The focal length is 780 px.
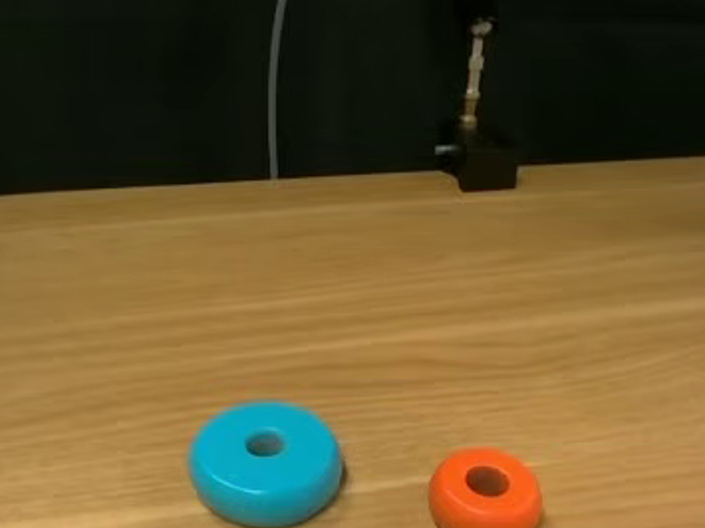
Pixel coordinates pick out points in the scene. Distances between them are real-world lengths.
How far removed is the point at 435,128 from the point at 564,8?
15.9 centimetres

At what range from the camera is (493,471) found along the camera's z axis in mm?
299

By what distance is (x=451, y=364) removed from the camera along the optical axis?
1.307ft

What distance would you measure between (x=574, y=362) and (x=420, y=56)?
1.235ft

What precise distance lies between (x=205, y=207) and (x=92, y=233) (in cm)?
8.4

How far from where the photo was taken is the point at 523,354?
1.348 feet

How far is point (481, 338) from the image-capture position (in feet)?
1.389

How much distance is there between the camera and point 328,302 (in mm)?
450

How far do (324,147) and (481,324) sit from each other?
0.326m

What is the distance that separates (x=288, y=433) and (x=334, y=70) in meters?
0.443

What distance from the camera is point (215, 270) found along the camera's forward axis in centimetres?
48.0

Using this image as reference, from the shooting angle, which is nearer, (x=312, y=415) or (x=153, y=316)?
(x=312, y=415)

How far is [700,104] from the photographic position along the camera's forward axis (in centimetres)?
80.7

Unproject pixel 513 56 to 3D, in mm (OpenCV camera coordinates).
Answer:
(148, -191, 749)

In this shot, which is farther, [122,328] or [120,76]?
[120,76]

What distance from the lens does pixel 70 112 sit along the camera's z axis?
650 millimetres

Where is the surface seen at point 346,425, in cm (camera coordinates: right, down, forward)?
(-0.3, 7.4, 35.0)

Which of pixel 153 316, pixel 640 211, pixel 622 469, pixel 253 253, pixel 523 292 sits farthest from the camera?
pixel 640 211

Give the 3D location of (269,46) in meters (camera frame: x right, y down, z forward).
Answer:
(-0.071, -0.182, 0.671)

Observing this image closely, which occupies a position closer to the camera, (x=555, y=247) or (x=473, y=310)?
(x=473, y=310)

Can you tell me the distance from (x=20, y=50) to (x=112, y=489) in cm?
44.0

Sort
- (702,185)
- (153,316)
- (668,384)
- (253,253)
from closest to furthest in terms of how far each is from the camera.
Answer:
1. (668,384)
2. (153,316)
3. (253,253)
4. (702,185)

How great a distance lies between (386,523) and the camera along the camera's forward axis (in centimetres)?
29.7
